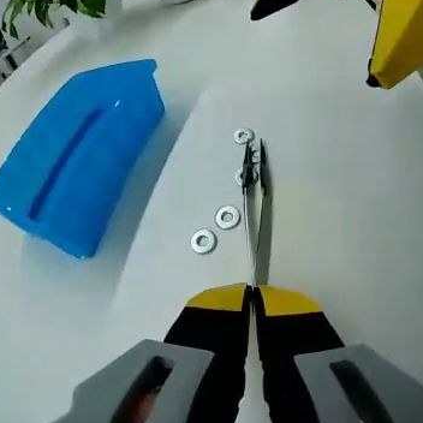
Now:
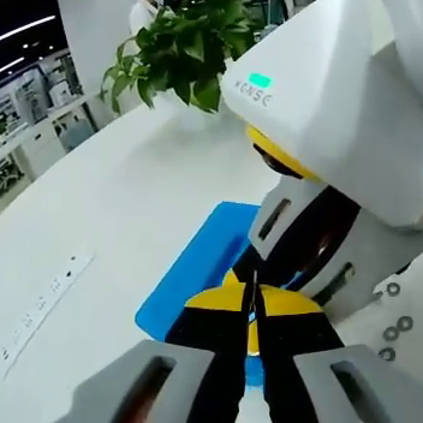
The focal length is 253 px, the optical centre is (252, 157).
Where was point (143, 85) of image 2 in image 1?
[40, 7]
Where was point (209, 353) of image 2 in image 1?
on the gripper
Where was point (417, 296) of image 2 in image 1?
[282, 148]
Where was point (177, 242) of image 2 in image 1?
hidden
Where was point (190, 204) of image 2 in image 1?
hidden
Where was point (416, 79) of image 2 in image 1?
out of view
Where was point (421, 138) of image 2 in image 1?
out of view
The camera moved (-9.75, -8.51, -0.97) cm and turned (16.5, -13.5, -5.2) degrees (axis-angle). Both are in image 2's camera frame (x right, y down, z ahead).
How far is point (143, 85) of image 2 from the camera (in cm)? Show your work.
Same point in image 1: (40, 7)
Lens distortion: too large to triangulate
Depth by eye ≈ 51.6 cm
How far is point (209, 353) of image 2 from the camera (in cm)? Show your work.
Same point in image 1: it moves with the camera, so can't triangulate
Depth by eye ≈ 5.2 cm
